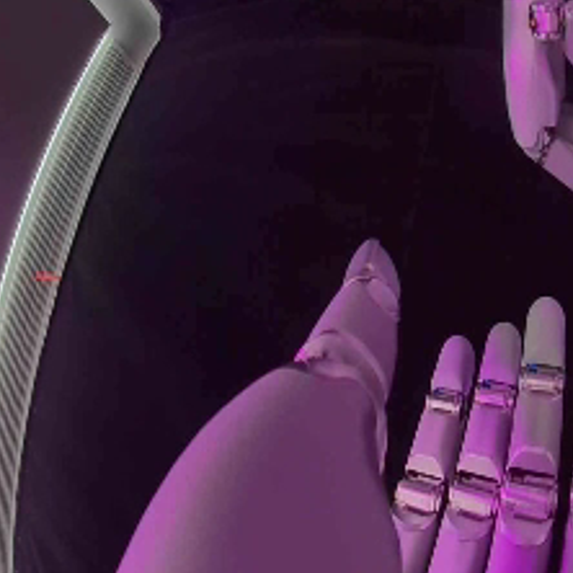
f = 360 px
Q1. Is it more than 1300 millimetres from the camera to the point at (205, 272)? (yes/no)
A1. No

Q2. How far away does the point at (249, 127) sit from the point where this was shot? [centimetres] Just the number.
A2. 100.8

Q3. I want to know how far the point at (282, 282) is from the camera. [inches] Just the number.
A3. 29.7

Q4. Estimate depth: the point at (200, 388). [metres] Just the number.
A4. 0.769

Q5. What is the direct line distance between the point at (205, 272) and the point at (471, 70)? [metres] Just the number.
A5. 0.744

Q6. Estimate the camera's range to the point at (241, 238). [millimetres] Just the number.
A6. 861

